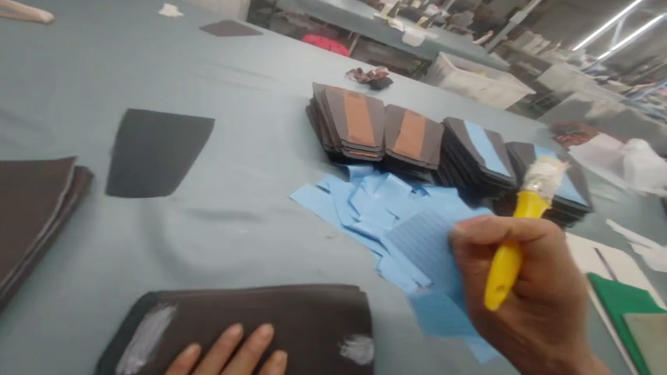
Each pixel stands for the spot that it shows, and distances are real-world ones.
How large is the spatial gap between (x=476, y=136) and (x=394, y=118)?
187 mm

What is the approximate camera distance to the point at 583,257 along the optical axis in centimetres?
52.2

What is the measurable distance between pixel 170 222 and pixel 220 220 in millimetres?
54

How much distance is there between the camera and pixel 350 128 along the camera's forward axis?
421 millimetres

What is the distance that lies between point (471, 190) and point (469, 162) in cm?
6.6

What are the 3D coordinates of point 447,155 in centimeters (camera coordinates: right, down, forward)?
(23.5, -8.9, 52.6)

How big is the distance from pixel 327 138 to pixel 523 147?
445mm

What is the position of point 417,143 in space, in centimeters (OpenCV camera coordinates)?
(15.1, -10.7, 45.2)

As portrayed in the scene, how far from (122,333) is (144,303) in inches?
1.07

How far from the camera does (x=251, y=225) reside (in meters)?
0.313

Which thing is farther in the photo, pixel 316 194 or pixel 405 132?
pixel 405 132

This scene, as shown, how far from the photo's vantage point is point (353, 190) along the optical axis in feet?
1.352

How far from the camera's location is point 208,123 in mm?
405

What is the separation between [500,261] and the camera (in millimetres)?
164

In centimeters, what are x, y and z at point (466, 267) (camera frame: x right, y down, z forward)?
(8.9, 7.1, 18.2)

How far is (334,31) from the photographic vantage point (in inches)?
111.37

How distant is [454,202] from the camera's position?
0.432 metres

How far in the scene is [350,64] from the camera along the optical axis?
83.9cm

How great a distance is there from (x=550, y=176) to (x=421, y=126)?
0.343 m
